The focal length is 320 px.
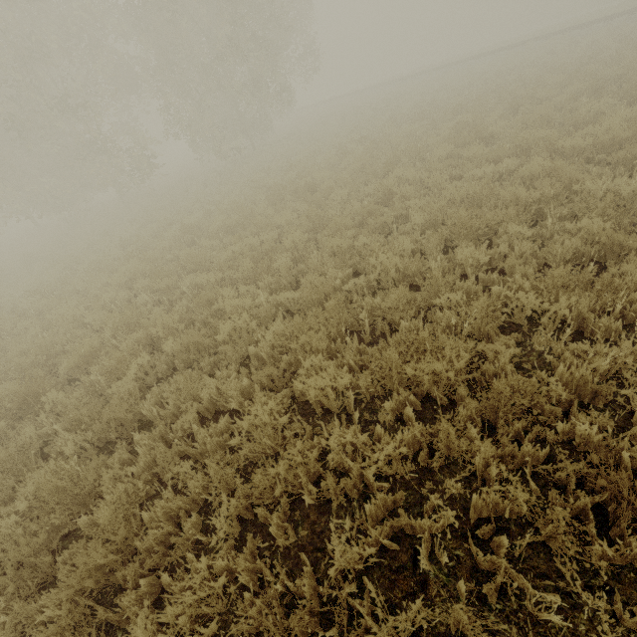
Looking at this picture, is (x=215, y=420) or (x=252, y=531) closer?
(x=252, y=531)

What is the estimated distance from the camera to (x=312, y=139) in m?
19.8

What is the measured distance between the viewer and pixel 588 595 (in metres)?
2.22

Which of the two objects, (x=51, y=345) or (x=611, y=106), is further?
(x=611, y=106)

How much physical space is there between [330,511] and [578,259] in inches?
199

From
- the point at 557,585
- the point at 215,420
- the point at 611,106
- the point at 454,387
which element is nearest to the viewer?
the point at 557,585

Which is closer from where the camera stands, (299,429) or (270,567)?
(270,567)

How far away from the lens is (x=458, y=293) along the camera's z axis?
4.54m

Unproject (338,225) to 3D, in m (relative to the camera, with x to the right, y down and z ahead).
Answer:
(0.49, -2.26, 7.73)

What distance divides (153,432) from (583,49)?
26.1m

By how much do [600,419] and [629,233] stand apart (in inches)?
151

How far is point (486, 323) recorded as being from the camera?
4.18 m

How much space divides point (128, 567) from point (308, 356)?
276 centimetres

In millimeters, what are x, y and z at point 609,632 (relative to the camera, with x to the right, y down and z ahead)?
(1857, 2003, 2031)

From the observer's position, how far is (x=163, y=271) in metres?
8.46

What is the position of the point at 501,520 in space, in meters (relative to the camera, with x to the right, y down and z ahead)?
(1.55, 1.71, 2.70)

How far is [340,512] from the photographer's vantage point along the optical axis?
3.11 m

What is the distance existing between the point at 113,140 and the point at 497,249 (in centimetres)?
2184

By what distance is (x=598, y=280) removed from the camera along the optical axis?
12.6 feet

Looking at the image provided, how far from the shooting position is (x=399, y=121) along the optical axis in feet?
59.1

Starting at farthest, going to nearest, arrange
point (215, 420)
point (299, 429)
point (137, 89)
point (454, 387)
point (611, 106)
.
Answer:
point (137, 89) → point (611, 106) → point (215, 420) → point (299, 429) → point (454, 387)

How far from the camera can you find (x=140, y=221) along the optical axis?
14.9 meters

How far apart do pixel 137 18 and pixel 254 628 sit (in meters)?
23.5
